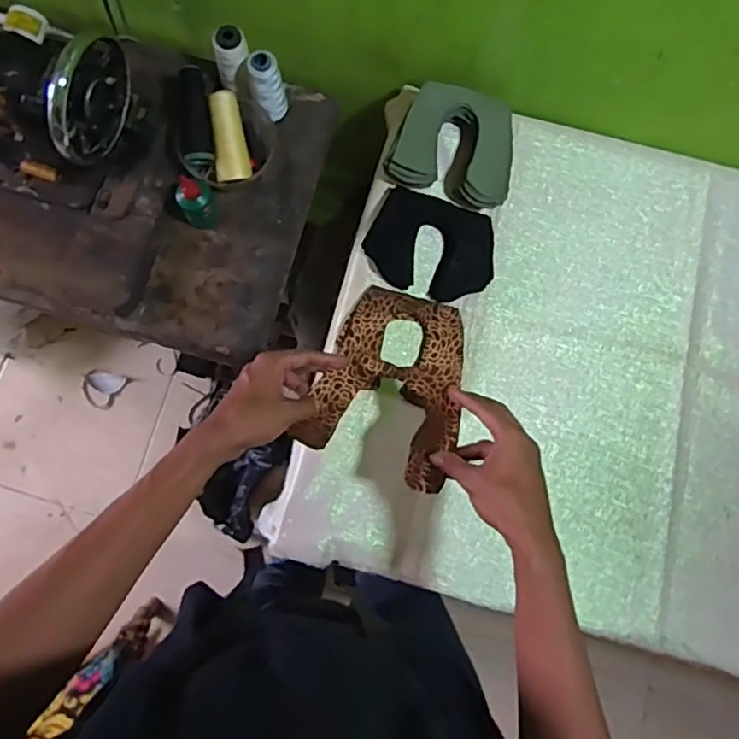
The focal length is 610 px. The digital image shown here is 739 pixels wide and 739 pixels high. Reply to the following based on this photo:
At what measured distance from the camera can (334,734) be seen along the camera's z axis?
362 millimetres

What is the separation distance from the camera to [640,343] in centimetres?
77.4

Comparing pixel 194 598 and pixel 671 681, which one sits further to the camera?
pixel 671 681

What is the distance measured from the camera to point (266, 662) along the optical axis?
1.414 ft

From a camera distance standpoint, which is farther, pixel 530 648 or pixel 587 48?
pixel 587 48

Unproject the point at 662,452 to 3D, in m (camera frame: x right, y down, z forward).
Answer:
(0.346, 0.089, 0.765)

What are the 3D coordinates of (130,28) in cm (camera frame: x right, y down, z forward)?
(-33.9, -48.5, 78.0)

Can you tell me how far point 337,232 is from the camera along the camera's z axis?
1.022m

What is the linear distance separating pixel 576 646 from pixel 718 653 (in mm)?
367

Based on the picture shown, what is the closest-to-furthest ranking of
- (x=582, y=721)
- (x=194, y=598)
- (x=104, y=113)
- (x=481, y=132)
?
(x=582, y=721) < (x=194, y=598) < (x=104, y=113) < (x=481, y=132)

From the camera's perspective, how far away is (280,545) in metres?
0.720

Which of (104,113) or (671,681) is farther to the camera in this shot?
(671,681)

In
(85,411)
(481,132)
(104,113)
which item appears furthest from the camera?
(85,411)

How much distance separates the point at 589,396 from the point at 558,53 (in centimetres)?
40.6

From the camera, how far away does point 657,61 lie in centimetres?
62.8

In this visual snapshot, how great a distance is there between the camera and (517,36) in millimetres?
642

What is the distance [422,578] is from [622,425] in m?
0.297

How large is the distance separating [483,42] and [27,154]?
1.881 feet

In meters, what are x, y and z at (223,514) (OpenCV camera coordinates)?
(-0.334, 0.313, 1.435)

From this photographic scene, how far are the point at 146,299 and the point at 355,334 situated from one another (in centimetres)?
26.7

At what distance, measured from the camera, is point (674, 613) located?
0.754 meters

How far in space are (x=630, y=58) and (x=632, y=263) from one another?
9.95 inches

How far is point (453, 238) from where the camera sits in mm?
739
